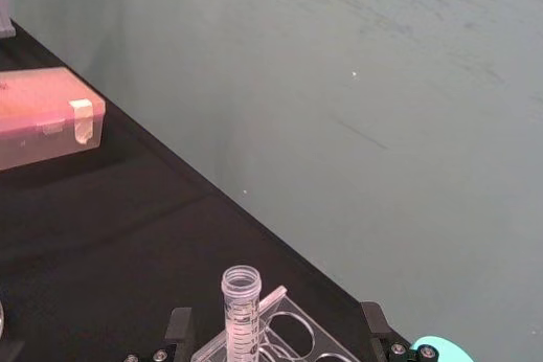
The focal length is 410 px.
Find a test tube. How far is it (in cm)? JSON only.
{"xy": [240, 322], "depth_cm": 19.4}
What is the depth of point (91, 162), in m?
0.412
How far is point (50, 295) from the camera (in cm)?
28.8
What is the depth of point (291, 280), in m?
0.361
